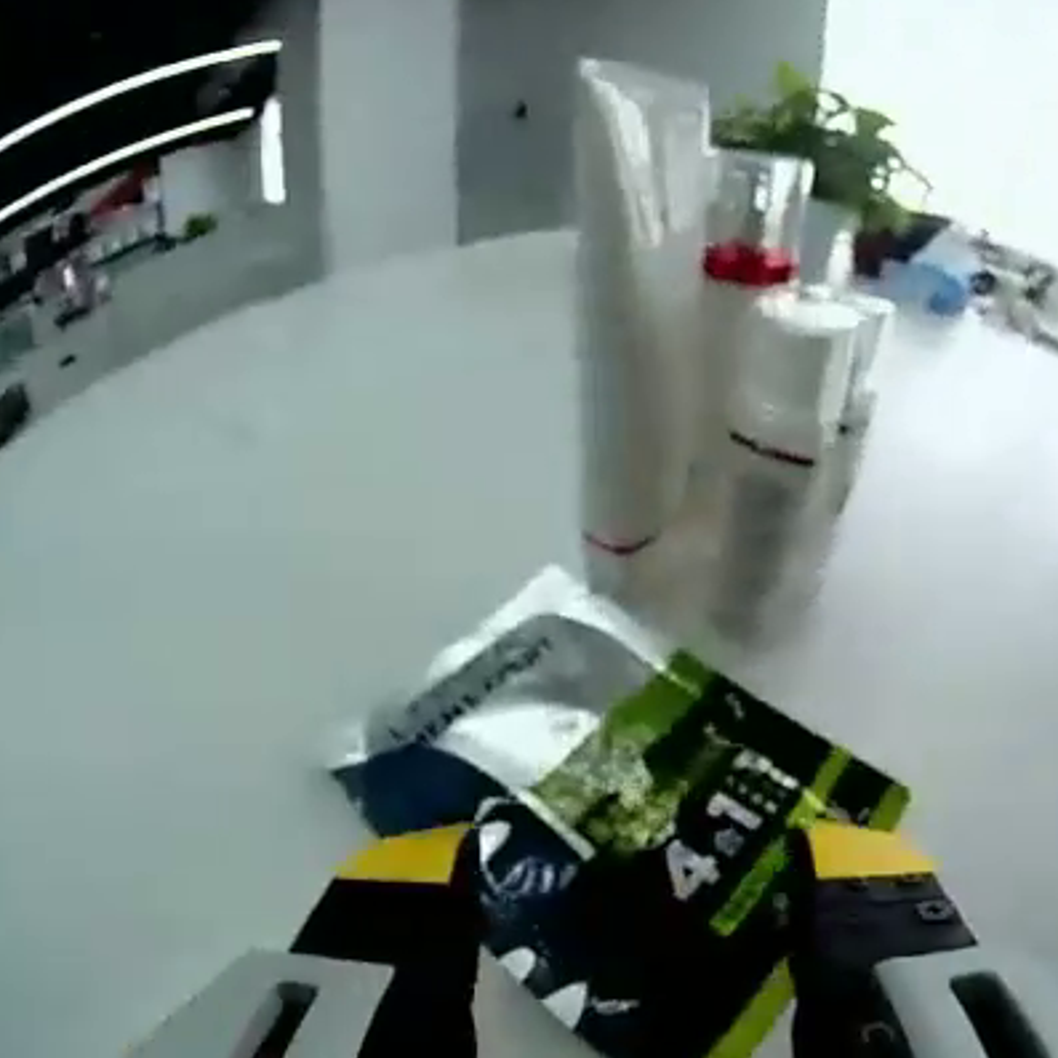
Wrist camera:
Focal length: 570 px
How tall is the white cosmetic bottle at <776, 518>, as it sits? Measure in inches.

5 inches

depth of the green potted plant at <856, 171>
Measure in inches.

26 inches

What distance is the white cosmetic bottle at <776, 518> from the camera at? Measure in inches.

7 inches

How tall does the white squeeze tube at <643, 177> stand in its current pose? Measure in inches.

7 inches

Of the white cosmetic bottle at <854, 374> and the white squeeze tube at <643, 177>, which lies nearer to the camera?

The white squeeze tube

